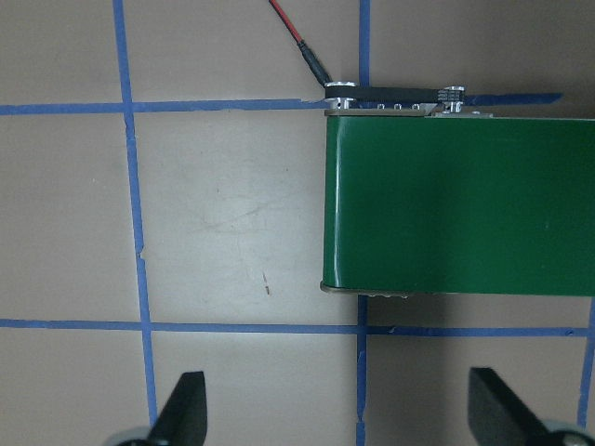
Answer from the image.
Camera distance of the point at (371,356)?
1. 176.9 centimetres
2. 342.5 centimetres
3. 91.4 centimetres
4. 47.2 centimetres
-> 4
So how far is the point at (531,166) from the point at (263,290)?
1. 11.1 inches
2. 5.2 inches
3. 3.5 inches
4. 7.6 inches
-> 1
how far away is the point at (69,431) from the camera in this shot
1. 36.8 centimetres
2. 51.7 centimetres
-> 2
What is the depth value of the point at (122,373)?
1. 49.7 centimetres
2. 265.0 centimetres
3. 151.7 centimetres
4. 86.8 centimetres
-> 1
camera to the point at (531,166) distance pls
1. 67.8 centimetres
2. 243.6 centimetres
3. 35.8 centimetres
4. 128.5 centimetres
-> 3
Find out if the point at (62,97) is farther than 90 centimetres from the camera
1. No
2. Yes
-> 1
